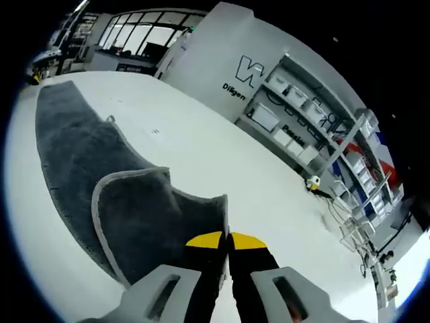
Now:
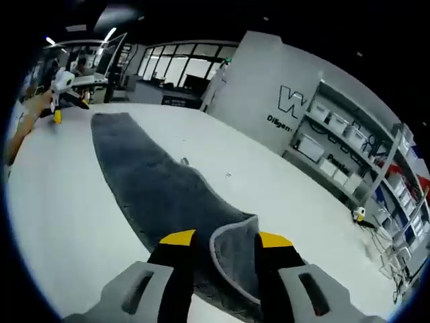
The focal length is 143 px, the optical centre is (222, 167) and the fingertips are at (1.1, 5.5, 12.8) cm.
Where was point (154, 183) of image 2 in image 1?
[74, 141]
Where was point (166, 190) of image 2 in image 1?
[83, 147]
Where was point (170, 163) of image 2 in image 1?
[95, 122]
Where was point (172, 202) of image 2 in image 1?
[84, 158]
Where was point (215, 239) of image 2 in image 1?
[102, 188]
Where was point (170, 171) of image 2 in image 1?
[92, 128]
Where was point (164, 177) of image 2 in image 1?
[84, 134]
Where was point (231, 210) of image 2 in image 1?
[142, 163]
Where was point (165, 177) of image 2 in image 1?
[85, 134]
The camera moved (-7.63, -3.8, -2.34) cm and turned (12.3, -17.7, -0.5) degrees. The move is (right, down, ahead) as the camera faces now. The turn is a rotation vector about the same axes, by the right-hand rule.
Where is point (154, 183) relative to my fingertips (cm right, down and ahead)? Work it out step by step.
Match in image 1: (74, 141)
Lens distortion: too large to triangulate
Estimated depth: about 24.0 cm
Right of the camera: about -12.5 cm
Down from the camera: about 2.9 cm
Offset = (right, down, depth) - fingertips = (-12.5, 2.9, 24.0) - (1.1, 5.5, 12.8) = (-13.6, -2.6, 11.2) cm
Is that point where the fingertips would close? no
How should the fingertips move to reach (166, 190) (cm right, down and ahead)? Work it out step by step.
Match in image 1: (83, 147)
Lens distortion: too large to triangulate
Estimated depth: about 23.7 cm
Right of the camera: about -9.9 cm
Down from the camera: about 4.1 cm
Offset = (right, down, depth) - fingertips = (-9.9, 4.1, 23.7) - (1.1, 5.5, 12.8) = (-11.0, -1.4, 10.9) cm
Is that point where the fingertips would close? no
